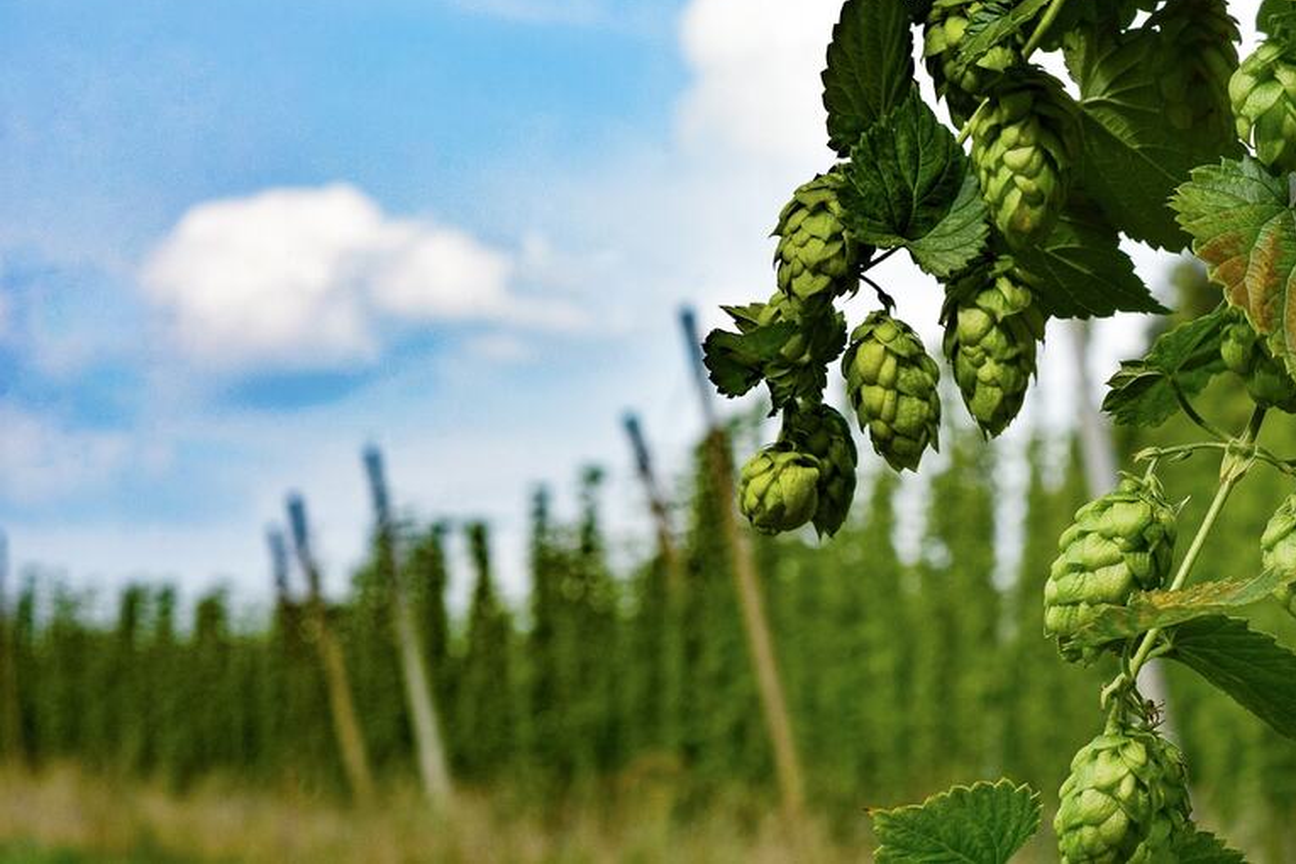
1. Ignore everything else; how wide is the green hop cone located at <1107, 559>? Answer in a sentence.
A gripper closing on the green hop cone located at <1107, 559> needs an opening of about 0.023 m.
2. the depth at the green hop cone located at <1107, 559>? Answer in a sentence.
The green hop cone located at <1107, 559> lies at roughly 0.595 m from the camera.
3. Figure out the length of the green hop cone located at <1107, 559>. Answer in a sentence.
Physically, the green hop cone located at <1107, 559> is about 0.039 m in length.
